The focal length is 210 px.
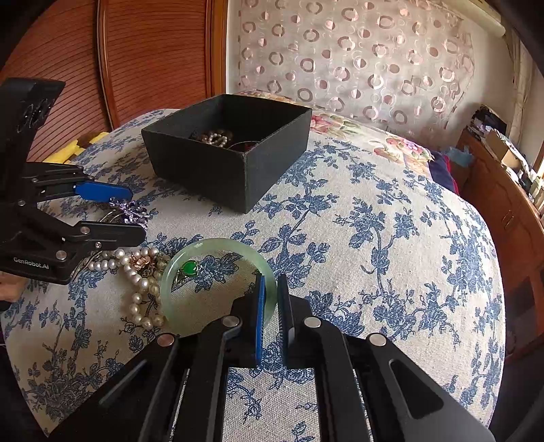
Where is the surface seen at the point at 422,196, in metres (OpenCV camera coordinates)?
(0.184, -0.040, 0.203)

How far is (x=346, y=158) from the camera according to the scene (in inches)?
9.37

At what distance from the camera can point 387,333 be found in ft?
0.359

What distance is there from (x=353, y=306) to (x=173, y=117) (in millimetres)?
242

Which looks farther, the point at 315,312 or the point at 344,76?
the point at 344,76

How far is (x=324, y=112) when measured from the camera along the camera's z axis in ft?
3.808

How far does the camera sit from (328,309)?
12.1 cm

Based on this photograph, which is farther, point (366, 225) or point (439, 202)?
point (439, 202)

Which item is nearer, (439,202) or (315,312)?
(315,312)

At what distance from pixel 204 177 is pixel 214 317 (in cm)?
10.6

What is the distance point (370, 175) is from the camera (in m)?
0.217

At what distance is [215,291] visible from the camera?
4.98 inches

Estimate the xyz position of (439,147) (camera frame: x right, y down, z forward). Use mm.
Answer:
(1635, -800, 1424)

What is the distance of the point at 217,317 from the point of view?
0.116m

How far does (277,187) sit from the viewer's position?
7.62 inches

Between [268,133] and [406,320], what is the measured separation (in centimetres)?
23.3

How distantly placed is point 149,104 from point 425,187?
1130 millimetres

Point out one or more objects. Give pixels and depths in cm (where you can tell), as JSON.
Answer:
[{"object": "pale green jade bangle", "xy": [177, 269]}, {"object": "curtain", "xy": [340, 51]}, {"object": "cloth", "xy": [391, 238], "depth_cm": 16.0}]
